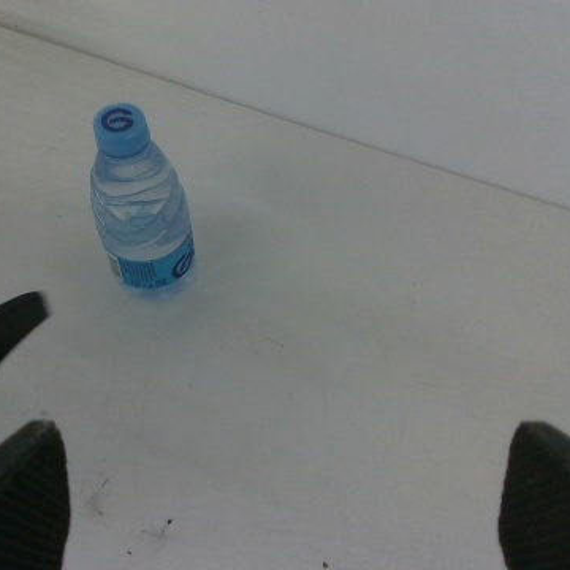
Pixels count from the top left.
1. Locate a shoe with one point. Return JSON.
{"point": null}
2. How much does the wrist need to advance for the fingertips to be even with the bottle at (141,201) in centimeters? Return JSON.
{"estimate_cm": 35.1}
